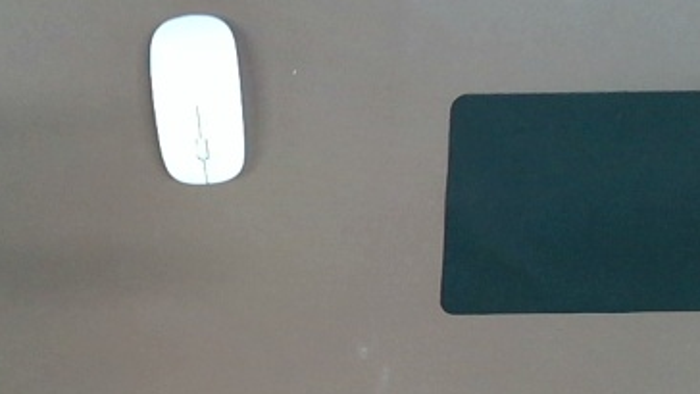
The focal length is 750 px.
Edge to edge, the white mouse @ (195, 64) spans 5.7 cm.
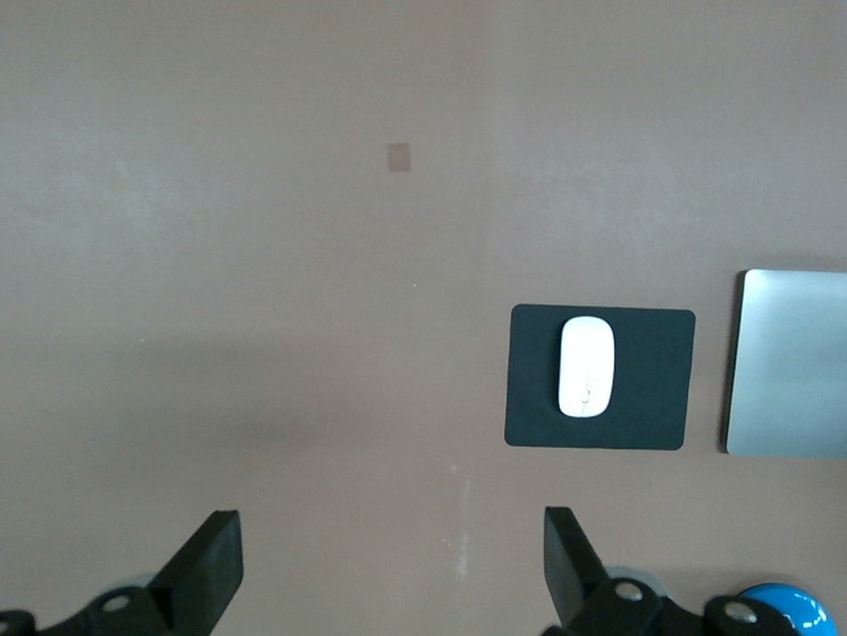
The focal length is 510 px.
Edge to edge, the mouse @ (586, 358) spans 6.0 cm.
